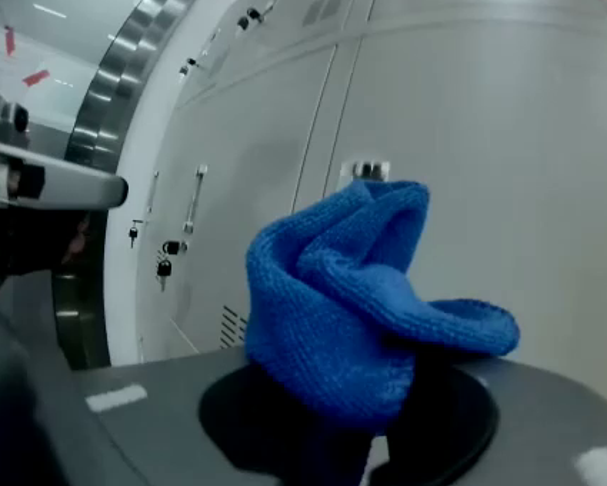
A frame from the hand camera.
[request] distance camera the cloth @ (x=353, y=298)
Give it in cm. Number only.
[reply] 5.8
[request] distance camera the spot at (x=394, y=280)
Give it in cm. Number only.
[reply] 6.2
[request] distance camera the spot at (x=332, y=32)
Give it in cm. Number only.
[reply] 19.0
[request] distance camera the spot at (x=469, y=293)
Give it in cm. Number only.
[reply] 10.5
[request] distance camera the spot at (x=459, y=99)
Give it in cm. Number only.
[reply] 10.7
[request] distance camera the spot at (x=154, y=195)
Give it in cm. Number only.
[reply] 51.7
